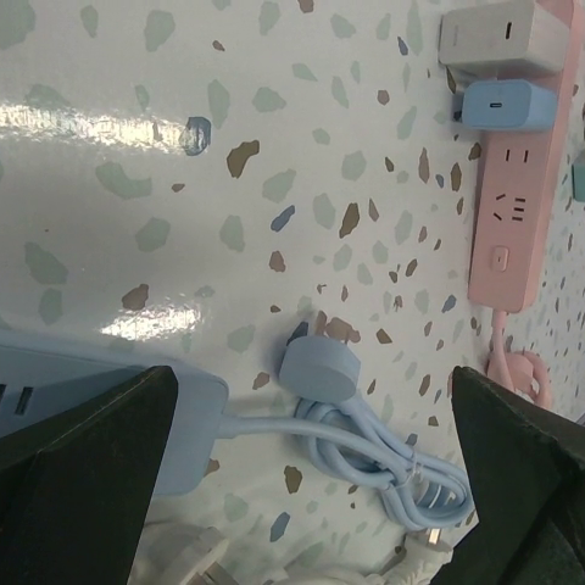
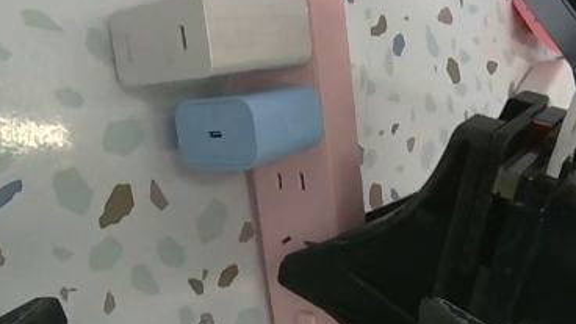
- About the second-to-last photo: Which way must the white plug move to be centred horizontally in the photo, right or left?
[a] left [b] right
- [a]
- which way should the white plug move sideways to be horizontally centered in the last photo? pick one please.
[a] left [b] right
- [b]
